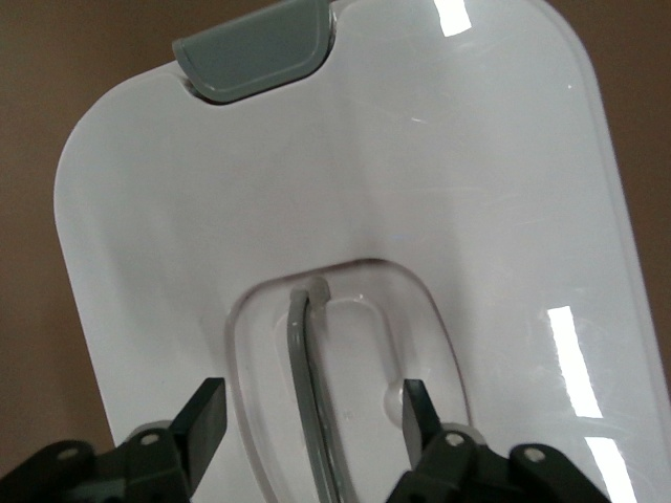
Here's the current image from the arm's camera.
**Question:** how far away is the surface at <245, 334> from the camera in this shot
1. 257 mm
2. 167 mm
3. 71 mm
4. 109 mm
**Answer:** 2.

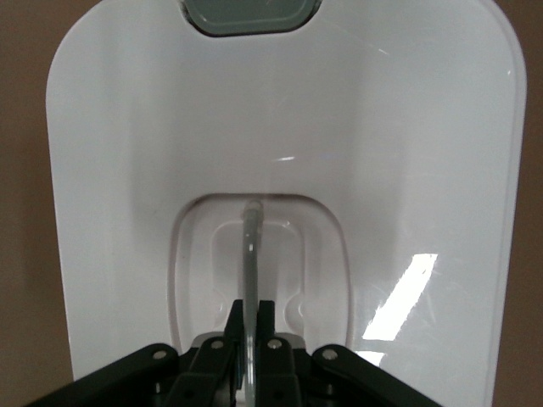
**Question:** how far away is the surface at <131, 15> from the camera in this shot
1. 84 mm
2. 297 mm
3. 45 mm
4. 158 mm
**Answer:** 4.

